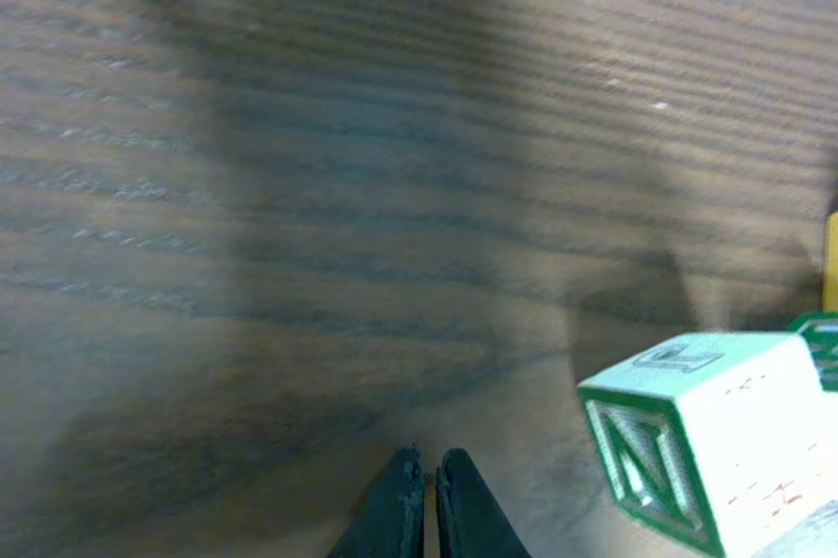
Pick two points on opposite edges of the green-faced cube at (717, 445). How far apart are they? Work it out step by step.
Physical size ≈ 4.0 cm
Endpoints: (609, 483), (818, 411)
Apparent size = √((818 − 609)² + (483 − 411)²) = 221 px
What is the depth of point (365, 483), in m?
0.095
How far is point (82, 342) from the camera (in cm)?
8.3
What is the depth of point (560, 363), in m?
0.110
